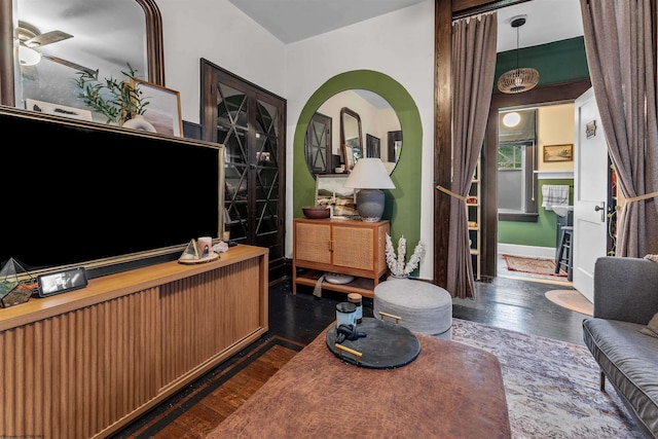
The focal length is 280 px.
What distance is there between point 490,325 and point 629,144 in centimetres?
173

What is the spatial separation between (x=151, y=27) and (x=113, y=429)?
8.68ft

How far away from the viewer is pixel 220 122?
9.18 feet

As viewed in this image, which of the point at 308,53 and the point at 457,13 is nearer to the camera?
the point at 457,13

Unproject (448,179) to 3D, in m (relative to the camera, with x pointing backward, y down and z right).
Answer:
(-2.88, -0.41, 1.21)

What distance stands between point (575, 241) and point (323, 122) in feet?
10.7

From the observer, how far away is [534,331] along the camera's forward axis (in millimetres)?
2344

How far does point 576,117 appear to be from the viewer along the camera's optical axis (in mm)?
3229

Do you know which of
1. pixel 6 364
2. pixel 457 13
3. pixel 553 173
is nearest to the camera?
pixel 6 364

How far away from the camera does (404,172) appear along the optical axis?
3.10 m

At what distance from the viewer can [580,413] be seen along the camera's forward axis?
1465mm

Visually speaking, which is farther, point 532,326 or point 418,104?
point 418,104

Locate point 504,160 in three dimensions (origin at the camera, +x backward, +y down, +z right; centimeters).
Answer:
(-555, -115, 343)

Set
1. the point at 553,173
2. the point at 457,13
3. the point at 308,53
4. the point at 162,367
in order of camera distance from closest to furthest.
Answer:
1. the point at 162,367
2. the point at 457,13
3. the point at 308,53
4. the point at 553,173

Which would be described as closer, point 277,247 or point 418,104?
point 418,104

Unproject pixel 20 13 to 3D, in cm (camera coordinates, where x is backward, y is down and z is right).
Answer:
(-159, -116, -174)

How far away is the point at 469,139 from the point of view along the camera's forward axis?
2.76 m

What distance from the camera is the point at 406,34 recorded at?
9.86ft

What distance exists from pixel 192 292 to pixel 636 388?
85.9 inches

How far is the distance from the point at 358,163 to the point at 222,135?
1.39 m

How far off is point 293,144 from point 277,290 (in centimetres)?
184

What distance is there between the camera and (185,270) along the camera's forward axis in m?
1.67

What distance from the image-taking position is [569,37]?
3334mm
